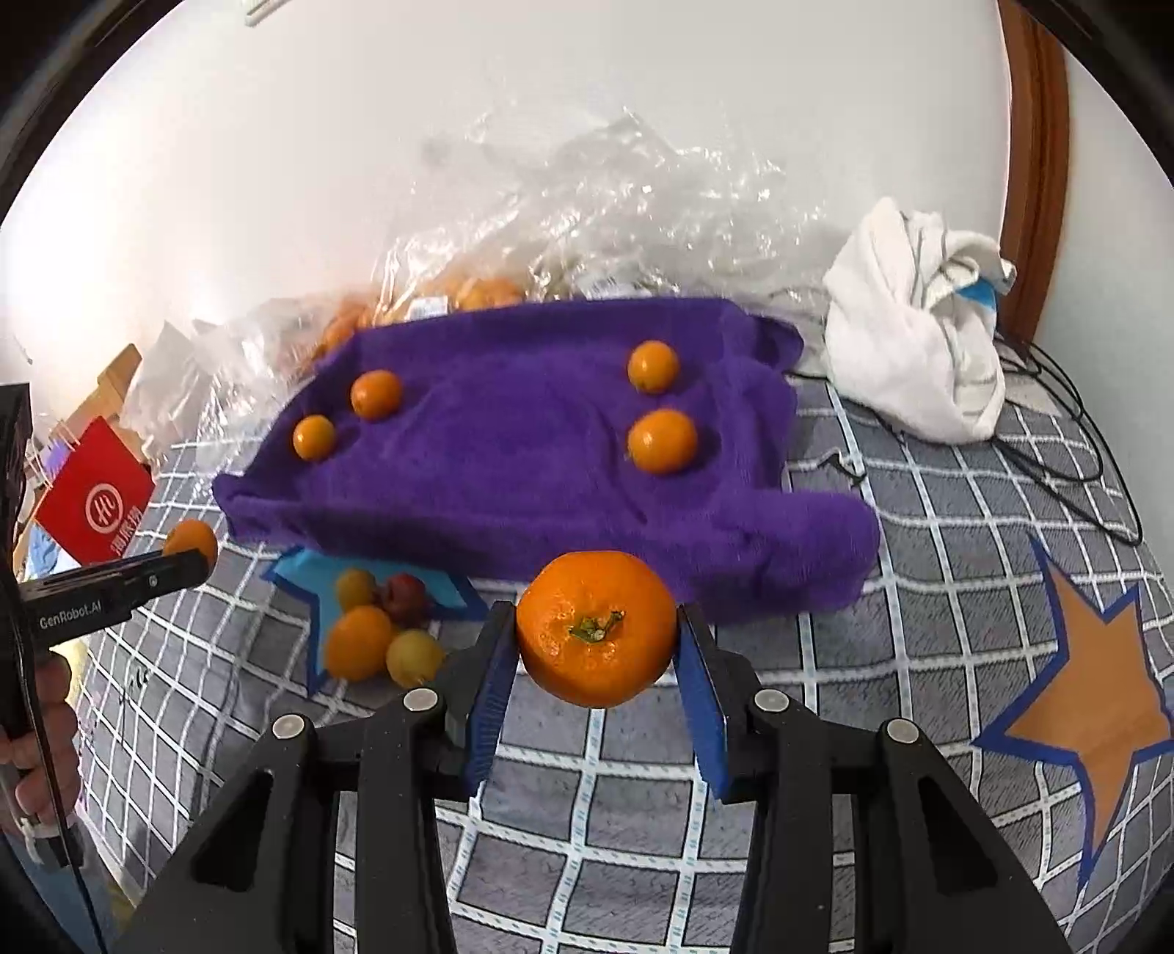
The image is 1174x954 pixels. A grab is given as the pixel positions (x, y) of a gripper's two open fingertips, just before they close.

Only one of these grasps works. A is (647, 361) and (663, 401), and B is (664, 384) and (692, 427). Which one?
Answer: A

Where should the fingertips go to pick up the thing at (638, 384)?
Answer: [[608, 391], [700, 369]]

